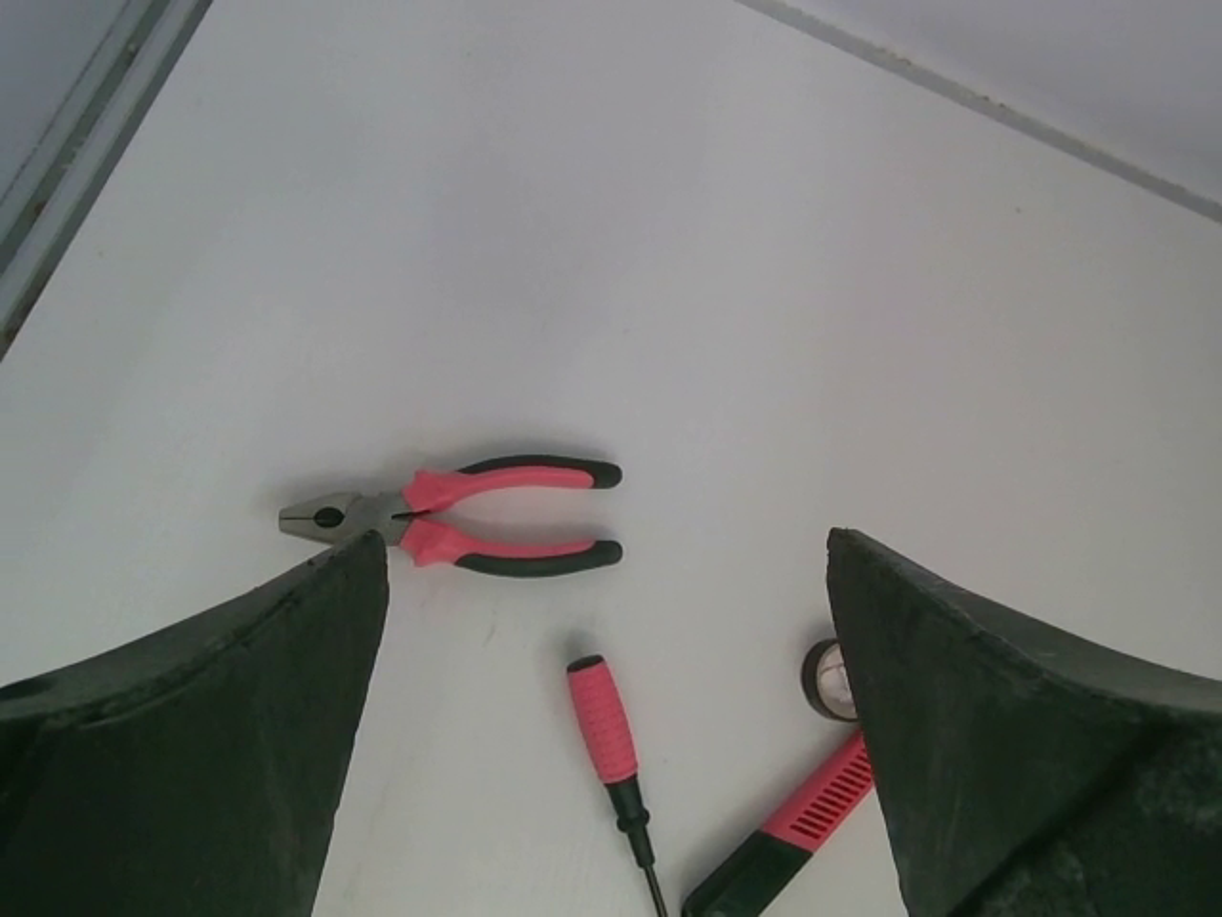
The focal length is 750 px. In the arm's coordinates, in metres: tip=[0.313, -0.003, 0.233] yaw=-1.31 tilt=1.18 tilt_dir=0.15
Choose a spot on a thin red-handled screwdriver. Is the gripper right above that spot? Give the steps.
Thin red-handled screwdriver: at (592, 686)
Spot straight below the gripper: (497, 630)
Offset right in the picture ≈ 0.043 m
Offset up in the picture ≈ -0.026 m
Picture right, in the arm's axes = (cos(yaw), sin(yaw)) = (cos(-1.31), sin(-1.31)) = (0.258, -0.966)
Picture up, in the arm's axes = (-sin(yaw), cos(yaw)) = (0.966, 0.258)
Move = offset right × picture right + offset up × picture up = 0.043 × (0.258, -0.966) + (-0.026) × (0.966, 0.258) = (-0.014, -0.048) m
Goal = tip + move = (0.313, -0.003) + (-0.014, -0.048) = (0.299, -0.051) m
Distance to move = √((-0.014)² + (-0.048)²) = 0.050 m
Lined up (within 0.02 m)? 0.050 ≥ 0.02, so no
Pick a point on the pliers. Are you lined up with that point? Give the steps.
Pliers: at (396, 514)
Spot straight below the gripper: (497, 630)
Offset right in the picture ≈ -0.051 m
Offset up in the picture ≈ 0.051 m
Picture right, in the arm's axes = (cos(yaw), sin(yaw)) = (cos(-1.31), sin(-1.31)) = (0.258, -0.966)
Picture up, in the arm's axes = (-sin(yaw), cos(yaw)) = (0.966, 0.258)
Move = offset right × picture right + offset up × picture up = -0.051 × (0.258, -0.966) + 0.051 × (0.966, 0.258) = (0.036, 0.062) m
Goal = tip + move = (0.313, -0.003) + (0.036, 0.062) = (0.349, 0.059) m
Distance to move = √(0.036² + 0.062²) = 0.072 m
Lined up (within 0.02 m)? 0.072 ≥ 0.02, so no
